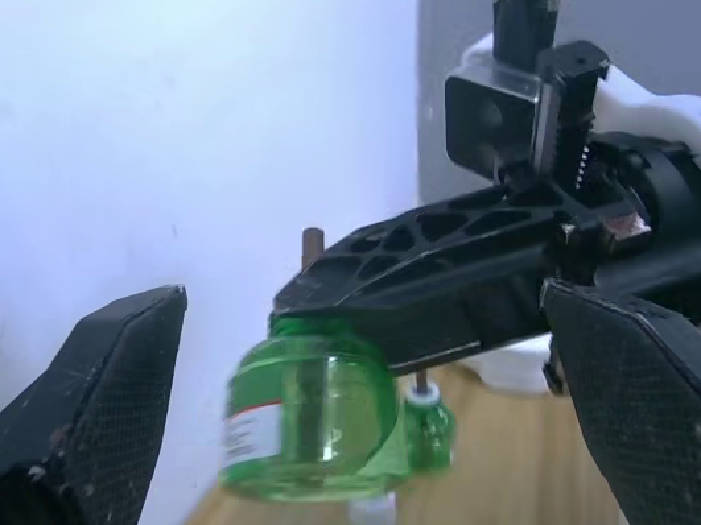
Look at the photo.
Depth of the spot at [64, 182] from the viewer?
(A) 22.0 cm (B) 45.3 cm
(A) 22.0 cm
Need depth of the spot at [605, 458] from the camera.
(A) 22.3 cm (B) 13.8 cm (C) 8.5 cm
(C) 8.5 cm
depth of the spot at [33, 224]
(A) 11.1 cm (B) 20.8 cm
(B) 20.8 cm
